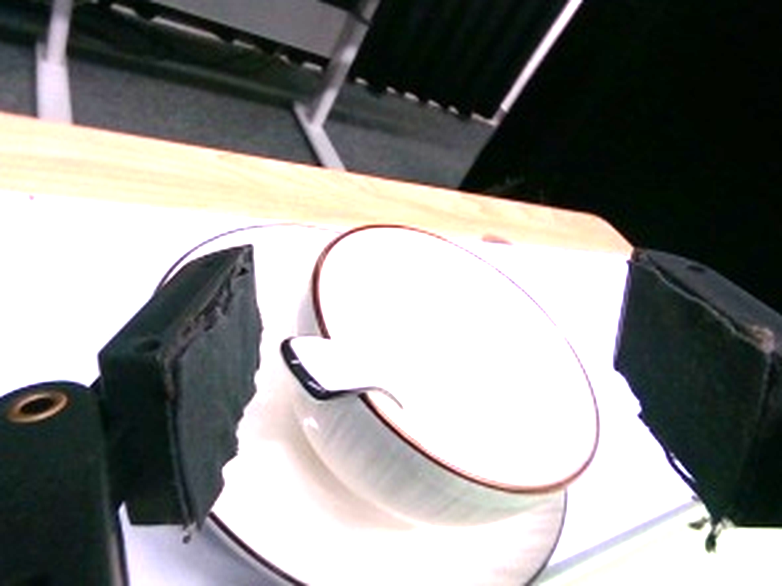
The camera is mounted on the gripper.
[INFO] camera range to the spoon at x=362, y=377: 148 mm
